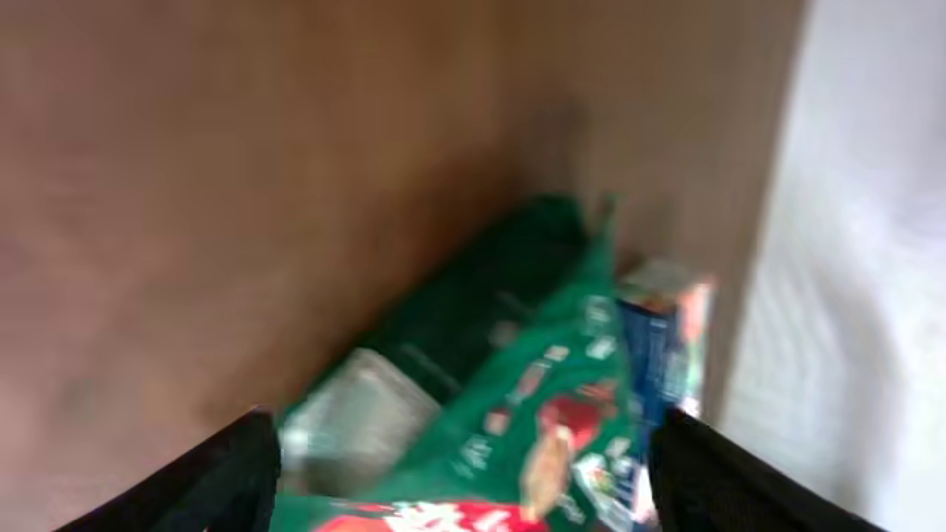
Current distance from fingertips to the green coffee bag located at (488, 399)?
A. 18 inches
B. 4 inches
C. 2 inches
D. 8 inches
B
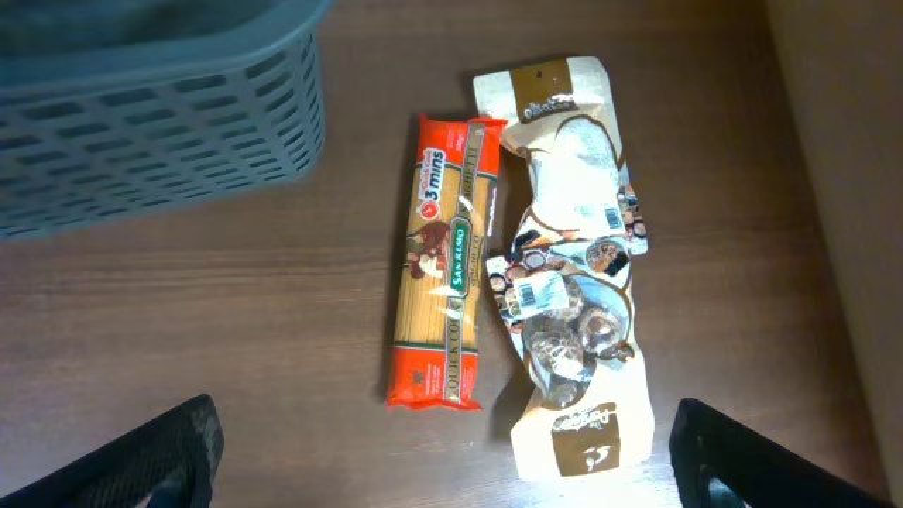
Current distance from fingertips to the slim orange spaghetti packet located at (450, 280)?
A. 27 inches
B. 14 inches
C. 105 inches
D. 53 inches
B
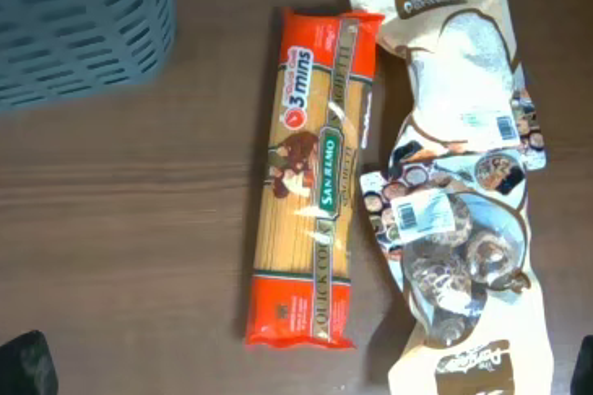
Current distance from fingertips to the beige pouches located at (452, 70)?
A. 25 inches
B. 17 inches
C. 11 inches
B
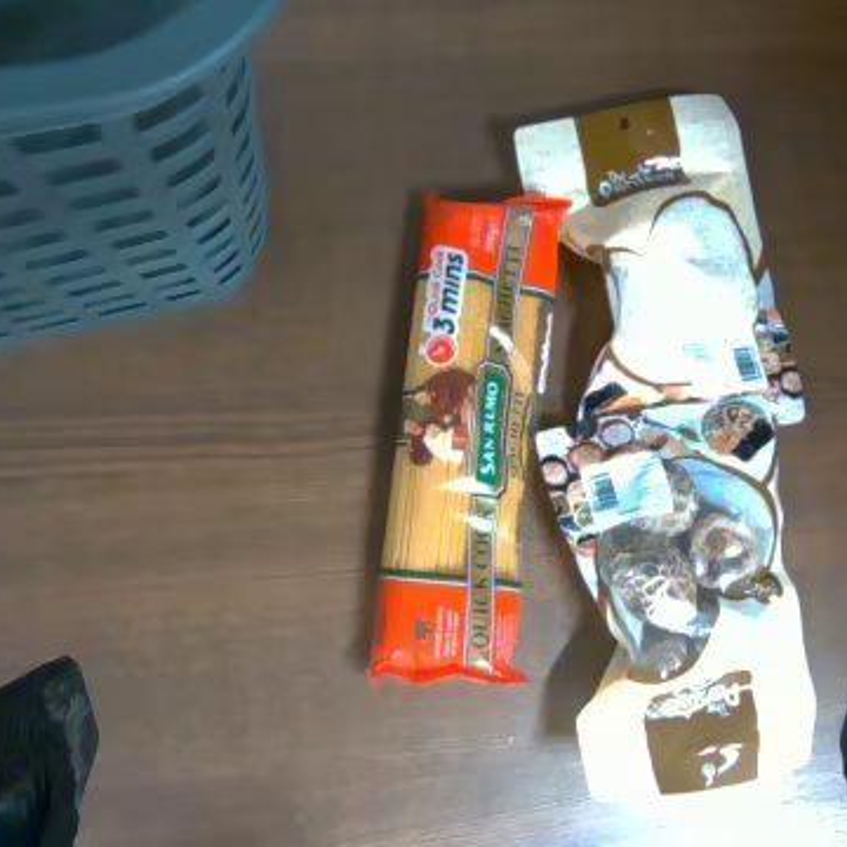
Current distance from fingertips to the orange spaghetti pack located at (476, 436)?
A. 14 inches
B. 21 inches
A
